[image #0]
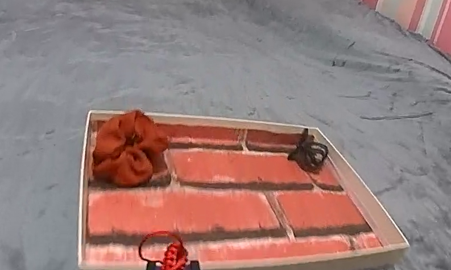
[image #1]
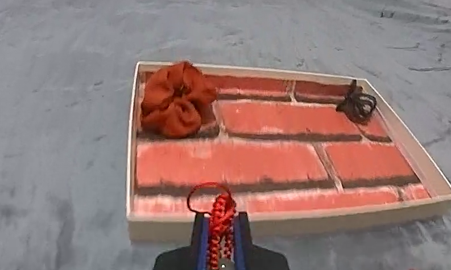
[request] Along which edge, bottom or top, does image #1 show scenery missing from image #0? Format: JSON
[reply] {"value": "bottom"}
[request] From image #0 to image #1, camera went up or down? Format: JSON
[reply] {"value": "down"}
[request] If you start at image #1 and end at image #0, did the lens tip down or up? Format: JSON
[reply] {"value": "up"}
